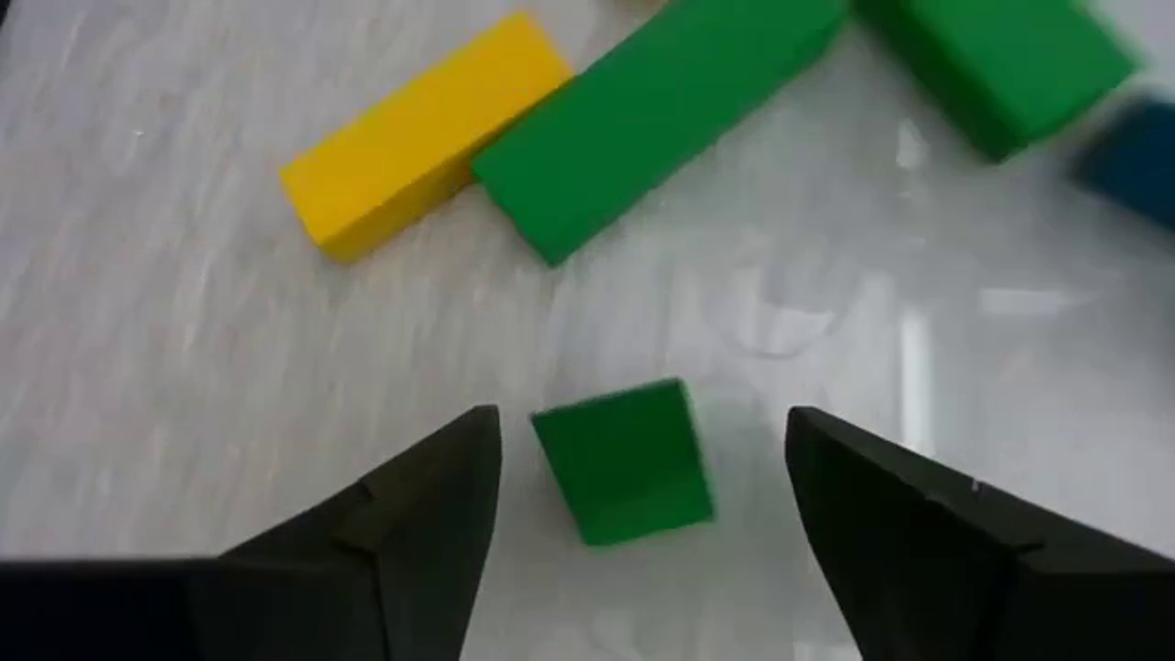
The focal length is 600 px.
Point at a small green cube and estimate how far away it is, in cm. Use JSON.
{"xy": [625, 458], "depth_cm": 11.6}
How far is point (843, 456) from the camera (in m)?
0.087
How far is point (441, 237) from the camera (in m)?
0.157
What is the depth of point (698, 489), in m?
0.119
